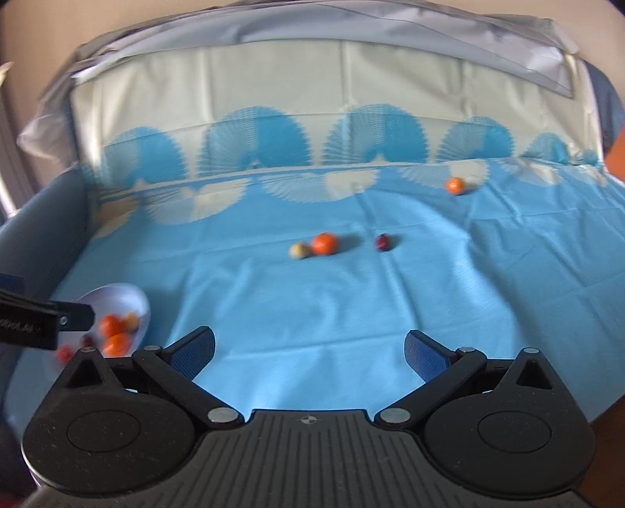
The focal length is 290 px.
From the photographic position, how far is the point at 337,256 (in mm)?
441

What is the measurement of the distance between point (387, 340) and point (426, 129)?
557 mm

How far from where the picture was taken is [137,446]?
4.1 centimetres

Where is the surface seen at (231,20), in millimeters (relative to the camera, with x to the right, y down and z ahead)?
(-172, -525, 452)

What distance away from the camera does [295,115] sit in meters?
0.601

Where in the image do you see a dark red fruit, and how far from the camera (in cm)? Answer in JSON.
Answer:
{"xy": [383, 242], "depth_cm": 43.7}

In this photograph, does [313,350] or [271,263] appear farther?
[271,263]

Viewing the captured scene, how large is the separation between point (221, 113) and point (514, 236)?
2.151 ft

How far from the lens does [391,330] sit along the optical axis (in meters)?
0.325

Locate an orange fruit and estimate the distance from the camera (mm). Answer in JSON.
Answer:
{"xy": [324, 243], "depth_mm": 436}

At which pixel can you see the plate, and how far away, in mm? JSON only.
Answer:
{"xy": [117, 297], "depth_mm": 386}

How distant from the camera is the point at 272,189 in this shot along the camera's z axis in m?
0.618

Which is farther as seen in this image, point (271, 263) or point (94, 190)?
point (94, 190)

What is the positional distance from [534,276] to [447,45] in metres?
0.571

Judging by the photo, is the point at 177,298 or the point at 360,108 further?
the point at 360,108

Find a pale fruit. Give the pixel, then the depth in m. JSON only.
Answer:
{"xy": [299, 250], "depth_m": 0.436}

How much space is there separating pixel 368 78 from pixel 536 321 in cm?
59.2

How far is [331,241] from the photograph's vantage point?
437 mm

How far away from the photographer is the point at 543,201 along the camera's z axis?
0.504 metres

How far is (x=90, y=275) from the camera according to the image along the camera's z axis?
0.453 metres

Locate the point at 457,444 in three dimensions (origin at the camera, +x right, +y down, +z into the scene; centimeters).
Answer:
(2.9, 3.6, 4.4)
